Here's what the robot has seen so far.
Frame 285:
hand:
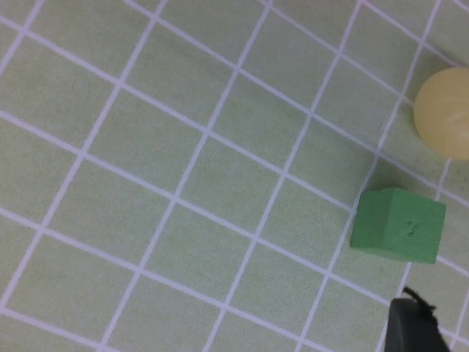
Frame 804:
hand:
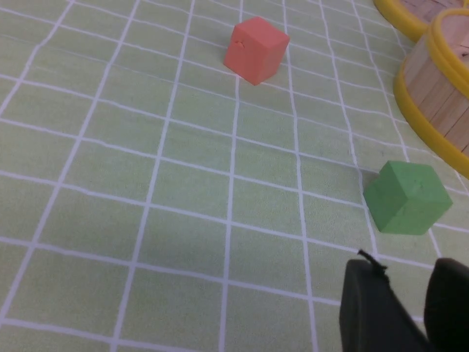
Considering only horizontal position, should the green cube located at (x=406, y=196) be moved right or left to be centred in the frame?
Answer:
Left
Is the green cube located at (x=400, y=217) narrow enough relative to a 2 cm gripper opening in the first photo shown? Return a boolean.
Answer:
False
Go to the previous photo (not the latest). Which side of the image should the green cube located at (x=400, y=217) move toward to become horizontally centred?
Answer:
Left
